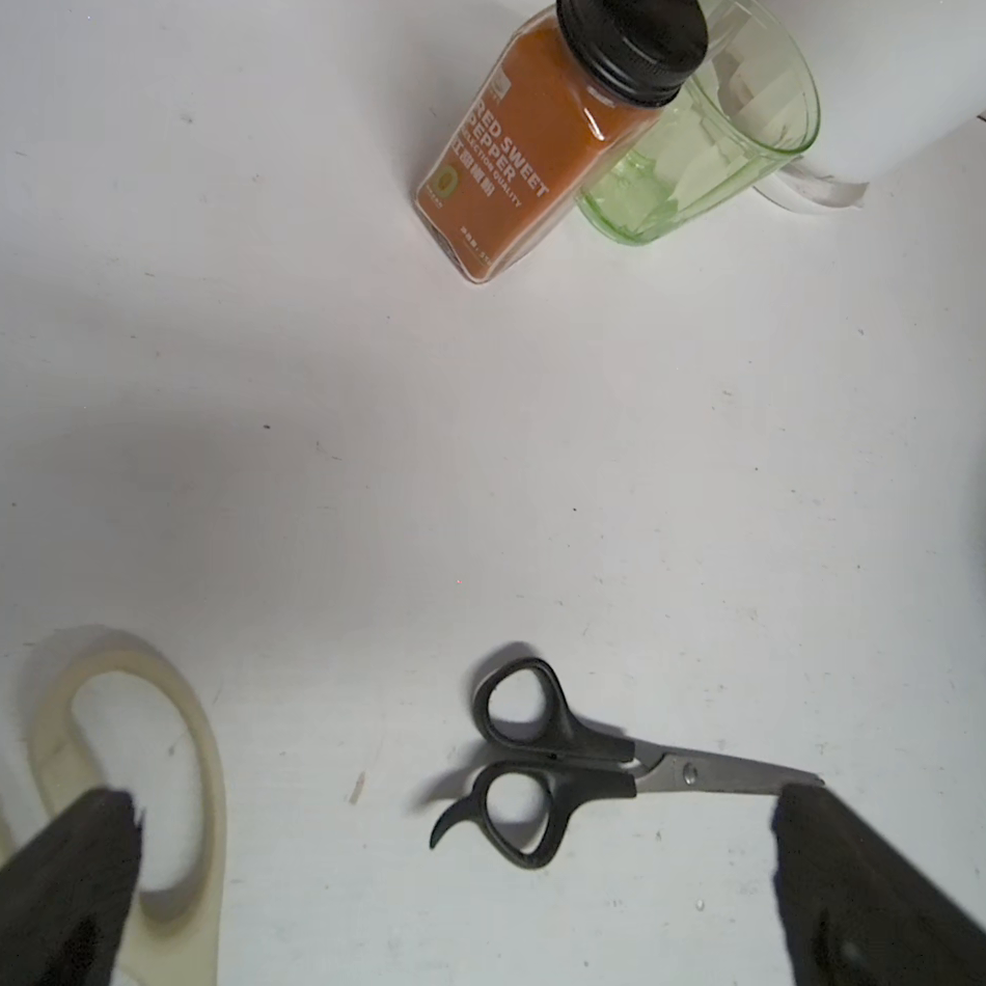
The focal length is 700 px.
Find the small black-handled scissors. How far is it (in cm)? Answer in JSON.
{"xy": [584, 766], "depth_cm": 22.8}
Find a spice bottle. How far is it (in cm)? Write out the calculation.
Position in the image: (591, 71)
Endpoints: (499, 60), (612, 160)
Span in the image = √((612 - 499)² + (160 - 60)²) = 151 px
Actual span ≈ 4.4 cm
Depth = focal length · actual span / span in the image = 700 · 4.4 / 151 = 20.4 cm
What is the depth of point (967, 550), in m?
0.359
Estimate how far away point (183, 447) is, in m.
0.206
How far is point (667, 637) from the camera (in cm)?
26.0
